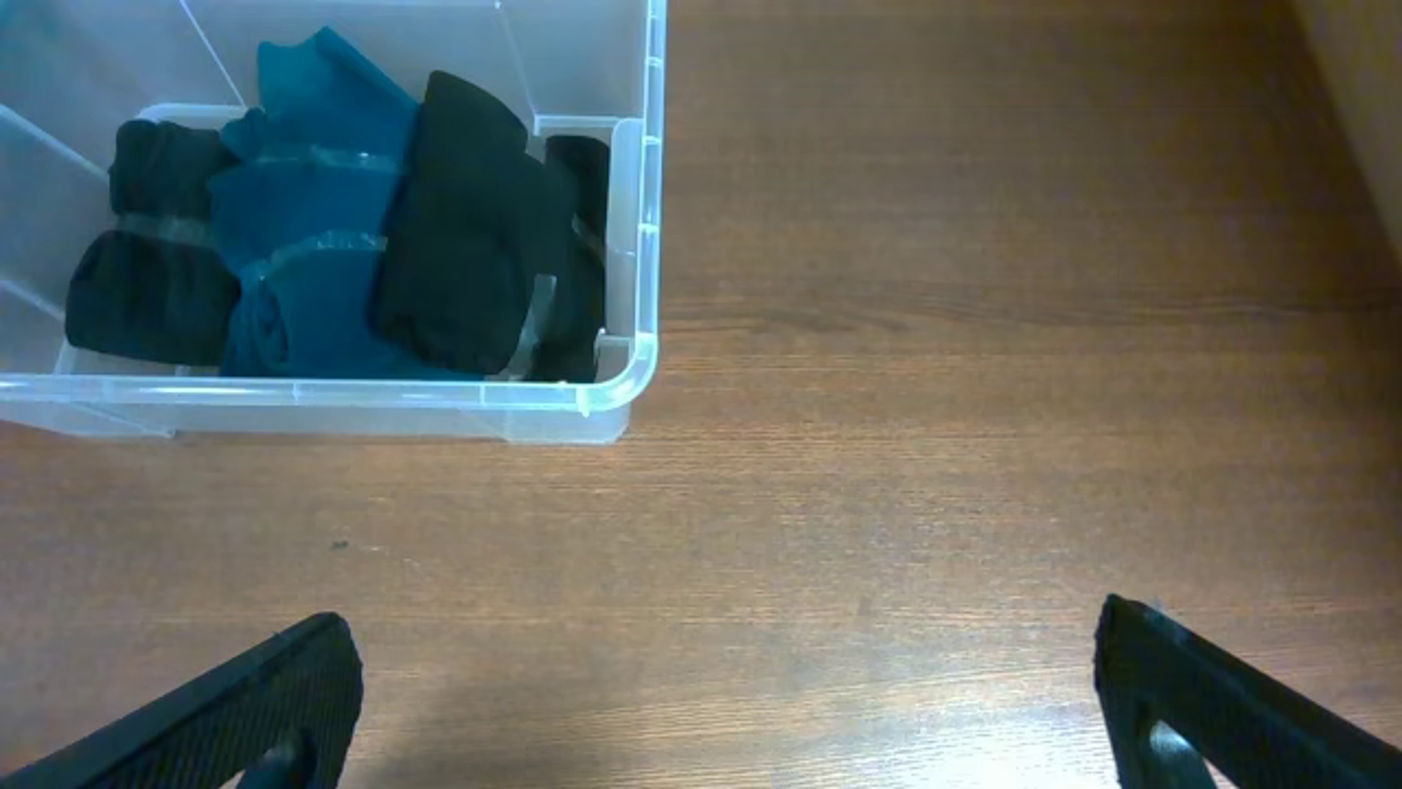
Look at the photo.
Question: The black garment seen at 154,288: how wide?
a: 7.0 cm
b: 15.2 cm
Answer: a: 7.0 cm

